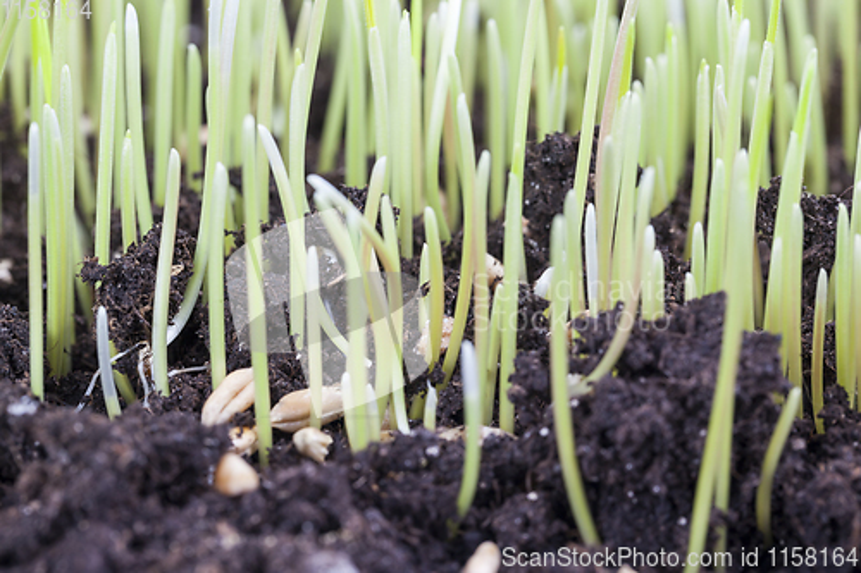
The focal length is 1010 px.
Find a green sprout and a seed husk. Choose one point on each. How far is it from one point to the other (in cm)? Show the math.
Green sprout: pixel (563, 394), depth ≈ 9.0 cm
Seed husk: pixel (302, 408), depth ≈ 10.9 cm
Difference across the image ≈ 2.6 cm
Depth difference = 10.9 − 9.0 = 1.9 cm
Distance = √(difference across the image² + depth difference²) = √(2.6² + 1.9²) = 3.2 cm
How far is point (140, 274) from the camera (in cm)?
11.7
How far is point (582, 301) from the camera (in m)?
0.103
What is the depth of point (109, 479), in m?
0.085
